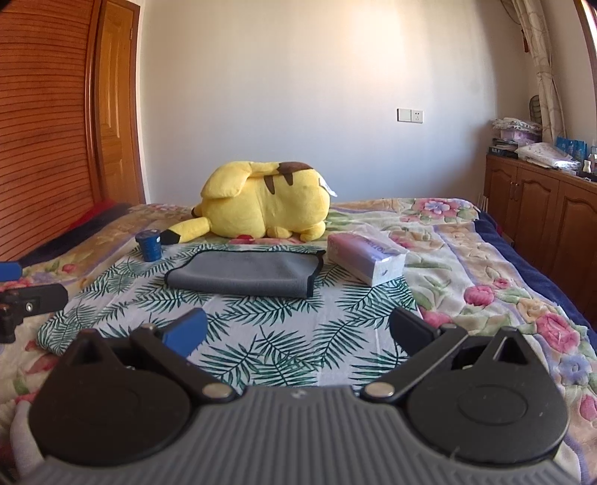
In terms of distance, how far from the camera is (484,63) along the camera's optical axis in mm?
1253

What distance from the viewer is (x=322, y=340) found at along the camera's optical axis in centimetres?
37.0

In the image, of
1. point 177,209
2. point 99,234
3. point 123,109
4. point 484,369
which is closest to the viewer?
point 484,369

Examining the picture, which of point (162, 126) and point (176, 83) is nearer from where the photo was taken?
point (176, 83)

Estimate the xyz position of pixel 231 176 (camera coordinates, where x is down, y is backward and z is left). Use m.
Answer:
(-0.194, -0.746, 0.195)

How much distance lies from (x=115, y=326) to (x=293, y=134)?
1567 mm

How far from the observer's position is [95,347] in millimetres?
66

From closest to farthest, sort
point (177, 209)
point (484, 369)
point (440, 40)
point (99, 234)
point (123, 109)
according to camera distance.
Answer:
point (484, 369)
point (99, 234)
point (177, 209)
point (440, 40)
point (123, 109)

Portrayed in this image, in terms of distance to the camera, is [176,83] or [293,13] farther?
[176,83]

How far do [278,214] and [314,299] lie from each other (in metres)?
0.360

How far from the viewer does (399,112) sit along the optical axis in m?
1.515

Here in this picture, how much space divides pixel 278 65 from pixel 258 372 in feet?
5.782

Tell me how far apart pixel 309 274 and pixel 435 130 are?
152.9 cm

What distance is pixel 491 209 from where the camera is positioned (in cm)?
150.5

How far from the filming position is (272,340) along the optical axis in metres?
0.372

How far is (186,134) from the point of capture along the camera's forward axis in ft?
5.672

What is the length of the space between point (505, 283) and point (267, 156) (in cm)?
157.0

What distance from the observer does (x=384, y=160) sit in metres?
1.652

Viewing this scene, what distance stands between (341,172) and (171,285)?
1.443 metres

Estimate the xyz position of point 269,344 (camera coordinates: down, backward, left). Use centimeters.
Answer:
(13.7, -36.3, 4.2)

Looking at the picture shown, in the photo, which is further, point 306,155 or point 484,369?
point 306,155

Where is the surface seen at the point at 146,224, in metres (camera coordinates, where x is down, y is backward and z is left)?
(-0.073, -0.865, 0.541)

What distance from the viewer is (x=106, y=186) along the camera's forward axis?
2.961ft
